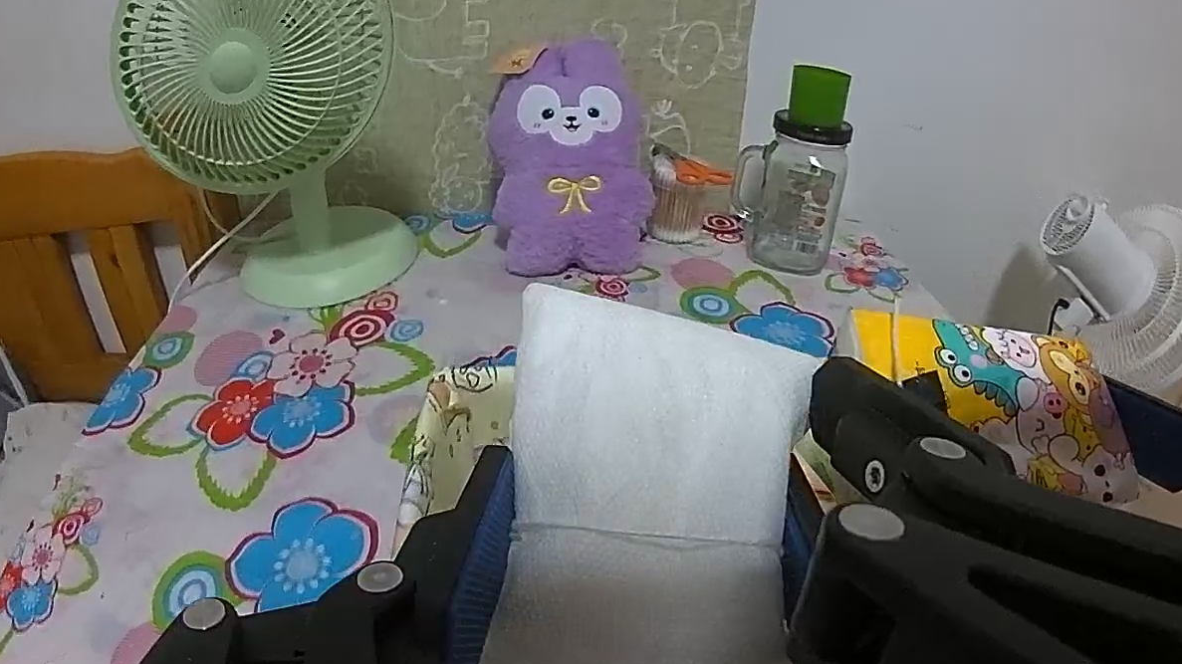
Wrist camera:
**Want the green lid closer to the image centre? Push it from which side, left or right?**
right

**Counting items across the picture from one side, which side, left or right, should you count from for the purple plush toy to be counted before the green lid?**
left

